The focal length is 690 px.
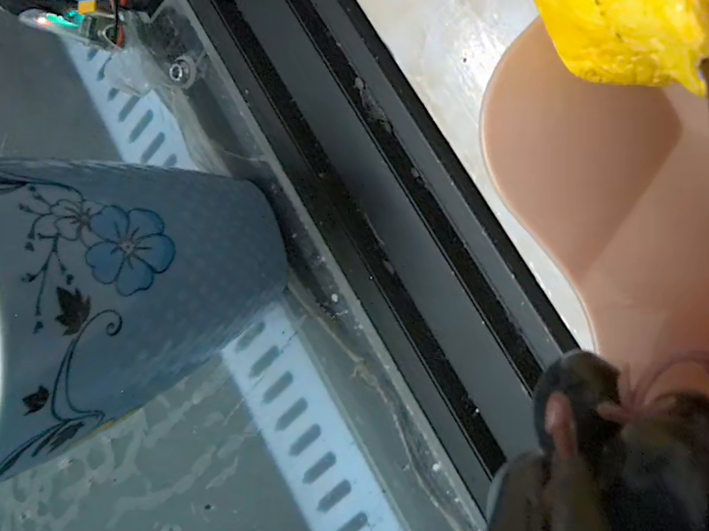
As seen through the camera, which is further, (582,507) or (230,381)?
(230,381)

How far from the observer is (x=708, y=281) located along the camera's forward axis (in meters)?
0.16

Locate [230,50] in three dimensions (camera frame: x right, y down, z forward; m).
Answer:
(-0.049, -0.083, 0.291)

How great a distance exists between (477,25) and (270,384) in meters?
0.15

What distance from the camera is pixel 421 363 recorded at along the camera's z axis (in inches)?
10.15

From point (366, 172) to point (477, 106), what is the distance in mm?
52

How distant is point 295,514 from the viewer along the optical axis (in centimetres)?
30.2

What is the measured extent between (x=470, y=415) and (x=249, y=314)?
8.4cm

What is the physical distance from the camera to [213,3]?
294 mm

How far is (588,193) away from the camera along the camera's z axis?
0.517ft

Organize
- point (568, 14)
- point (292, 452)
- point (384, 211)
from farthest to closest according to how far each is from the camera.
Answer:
1. point (292, 452)
2. point (384, 211)
3. point (568, 14)

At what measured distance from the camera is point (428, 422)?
0.26 meters

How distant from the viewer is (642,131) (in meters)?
0.16

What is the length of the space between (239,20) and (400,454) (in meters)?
0.17

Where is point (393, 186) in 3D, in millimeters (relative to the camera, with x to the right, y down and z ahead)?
(14, -27, 253)

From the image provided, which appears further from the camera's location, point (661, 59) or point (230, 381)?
point (230, 381)

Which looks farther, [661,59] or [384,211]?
[384,211]

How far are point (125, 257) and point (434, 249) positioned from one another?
0.304 ft

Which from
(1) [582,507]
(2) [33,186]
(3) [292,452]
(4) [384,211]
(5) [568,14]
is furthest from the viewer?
(3) [292,452]

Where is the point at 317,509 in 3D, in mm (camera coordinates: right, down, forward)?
(-9, 82, 295)

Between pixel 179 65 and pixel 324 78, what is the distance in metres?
0.07

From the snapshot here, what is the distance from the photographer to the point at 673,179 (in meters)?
0.16

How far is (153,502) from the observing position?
0.35m
